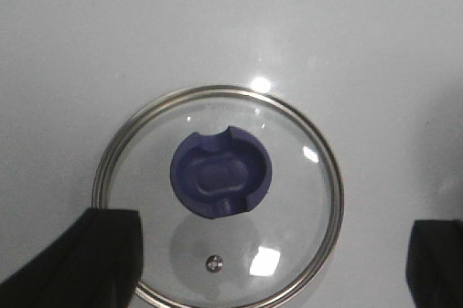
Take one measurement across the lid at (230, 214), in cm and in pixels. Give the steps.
Physical size ≈ 17.2 cm
Edge pixels: (170, 93), (276, 306)
Apparent size = √((276 − 170)² + (306 − 93)²) = 238 px
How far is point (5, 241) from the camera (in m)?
0.298
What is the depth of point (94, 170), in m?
0.320
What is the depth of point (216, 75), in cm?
35.7
